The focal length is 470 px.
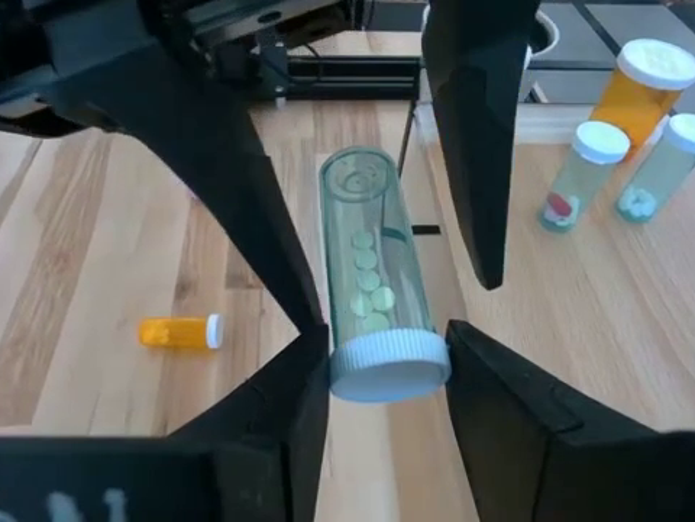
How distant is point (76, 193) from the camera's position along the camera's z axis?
0.48m

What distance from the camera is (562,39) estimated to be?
2518mm

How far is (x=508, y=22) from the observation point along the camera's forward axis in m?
0.10

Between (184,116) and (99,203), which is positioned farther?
(99,203)

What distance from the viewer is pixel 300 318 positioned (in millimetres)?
122

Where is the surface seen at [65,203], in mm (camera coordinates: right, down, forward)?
(-287, -58, 468)

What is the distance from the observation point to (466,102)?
0.350 feet

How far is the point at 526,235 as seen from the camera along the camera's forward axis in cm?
27.9

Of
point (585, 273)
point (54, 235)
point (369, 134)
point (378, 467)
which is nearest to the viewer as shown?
point (585, 273)

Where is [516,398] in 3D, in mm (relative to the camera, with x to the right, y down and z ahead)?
(25, 20, 69)

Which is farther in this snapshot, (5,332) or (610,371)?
(5,332)

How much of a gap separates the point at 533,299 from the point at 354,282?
17.2cm

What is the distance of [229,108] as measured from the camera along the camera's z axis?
4.20 inches

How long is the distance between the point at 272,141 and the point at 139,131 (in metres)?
0.46

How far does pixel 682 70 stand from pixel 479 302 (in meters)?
0.19

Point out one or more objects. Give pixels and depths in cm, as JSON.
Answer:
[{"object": "pale teal bottle", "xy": [368, 261], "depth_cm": 11.5}]

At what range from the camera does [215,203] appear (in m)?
0.11

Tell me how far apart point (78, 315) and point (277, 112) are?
12.93 inches
